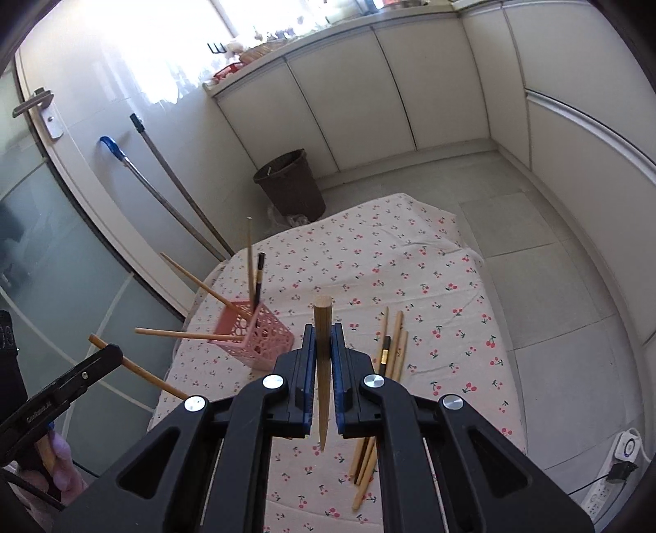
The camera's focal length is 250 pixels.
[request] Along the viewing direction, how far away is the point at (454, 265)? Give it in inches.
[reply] 14.4 inches
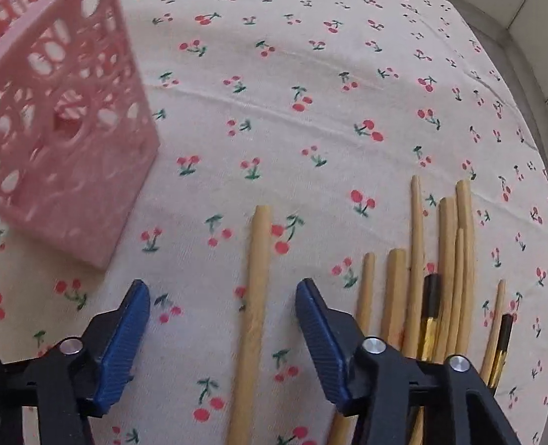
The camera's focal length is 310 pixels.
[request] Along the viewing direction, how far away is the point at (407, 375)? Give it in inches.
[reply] 2.7 inches
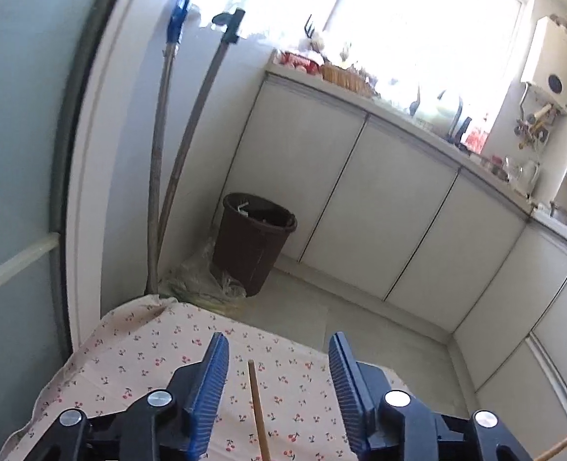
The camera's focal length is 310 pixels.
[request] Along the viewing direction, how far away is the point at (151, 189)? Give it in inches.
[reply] 19.2 inches
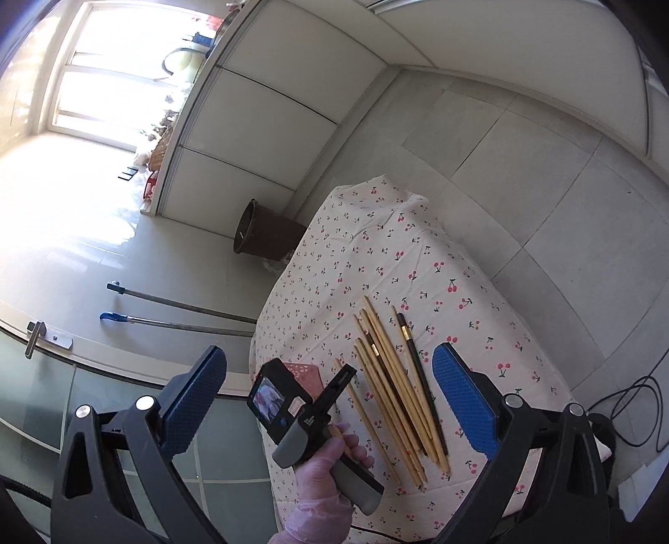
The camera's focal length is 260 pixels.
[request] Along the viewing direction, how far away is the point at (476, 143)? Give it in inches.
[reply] 22.4 inches
